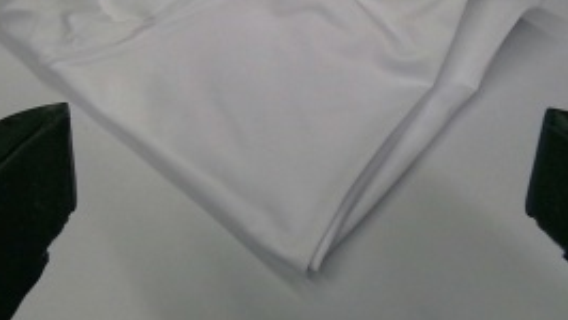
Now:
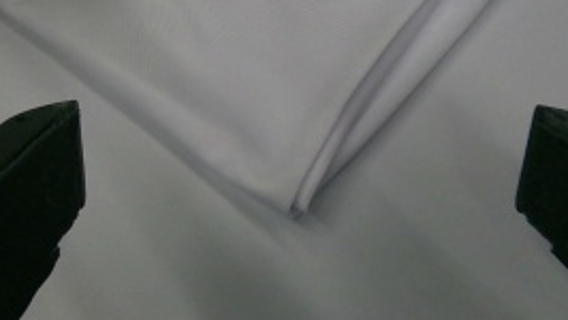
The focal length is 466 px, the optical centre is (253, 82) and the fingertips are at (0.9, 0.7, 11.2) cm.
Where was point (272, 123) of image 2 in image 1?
[294, 207]
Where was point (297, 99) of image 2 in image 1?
[312, 189]
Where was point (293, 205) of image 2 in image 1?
[308, 267]
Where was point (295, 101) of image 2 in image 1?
[310, 191]
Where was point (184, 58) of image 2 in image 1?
[229, 155]
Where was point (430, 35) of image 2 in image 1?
[404, 146]
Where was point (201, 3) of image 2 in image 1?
[239, 112]
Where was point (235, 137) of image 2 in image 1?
[268, 216]
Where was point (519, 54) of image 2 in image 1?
[469, 162]
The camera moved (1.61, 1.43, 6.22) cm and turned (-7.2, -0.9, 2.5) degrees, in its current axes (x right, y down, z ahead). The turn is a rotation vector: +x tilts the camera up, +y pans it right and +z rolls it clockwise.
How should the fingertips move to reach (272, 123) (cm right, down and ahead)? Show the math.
Same point in image 1: (294, 207)
Lens distortion: small
Corrected for the turn = (294, 207) rotated by (7.2, 0.9, -2.5) degrees = (304, 144)
Parallax in x = 304 - 272 = 32 px
Pixels from centre = 304 - 253 = 51 px
Depth = (focal length × move right - pixels from centre × move ahead) / parallax = (466 × 1.61 - 51 × 6.22) / 32 = (750.26 - 317.22) / 32 = 433.04 / 32 = 13.5 cm
Right of the camera = (x - centre x) × depth / focal length = (272 - 253) × 13.5 / 466 = 0.6 cm
Down from the camera = (y - centre y) × depth / focal length = (123 - 82) × 13.5 / 466 = 1.2 cm
Offset = (right, down, depth) - fingertips = (0.6, 1.2, 13.5) - (0.9, 0.7, 11.2) = (-0.3, 0.5, 2.3) cm
If I closed now, would that point be between the fingertips? no
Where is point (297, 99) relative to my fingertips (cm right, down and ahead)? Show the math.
Same point in image 1: (312, 189)
Lens distortion: small
Corrected for the turn = (312, 189) rotated by (7.2, 0.9, -2.5) degrees = (321, 126)
Parallax in y = 126 - 99 = 27 px
Pixels from centre = 126 - 82 = 44 px
Depth = (focal length × move down - pixels from centre × move ahead) / parallax = (466 × 1.43 - 44 × 6.22) / 27 = (666.38 - 273.68) / 27 = 392.7 / 27 = 14.5 cm
Right of the camera = (x - centre x) × depth / focal length = (297 - 253) × 14.5 / 466 = 1.4 cm
Down from the camera = (y - centre y) × depth / focal length = (99 - 82) × 14.5 / 466 = 0.5 cm
Offset = (right, down, depth) - fingertips = (1.4, 0.5, 14.5) - (0.9, 0.7, 11.2) = (0.5, -0.2, 3.3) cm
If I closed now, would that point be between the fingertips? no
